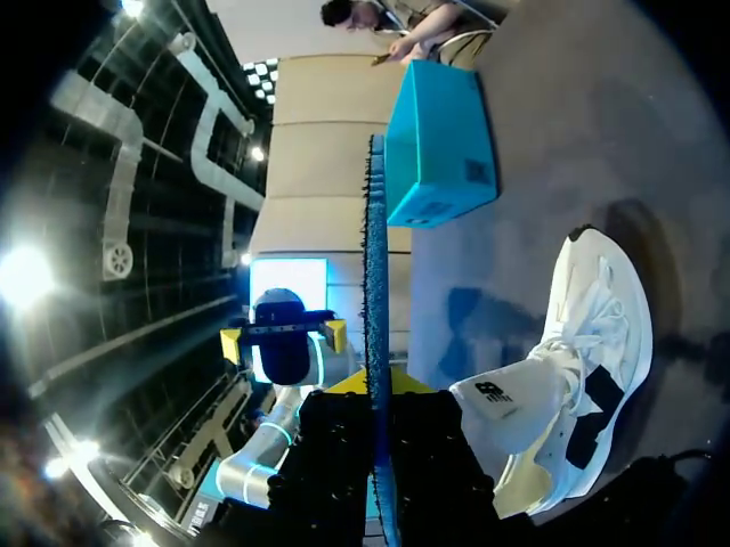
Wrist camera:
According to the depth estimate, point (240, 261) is 5.521m from the camera.
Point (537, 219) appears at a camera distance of 0.264m.
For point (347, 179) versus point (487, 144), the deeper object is point (347, 179).
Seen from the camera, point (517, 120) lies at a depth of 0.263m.
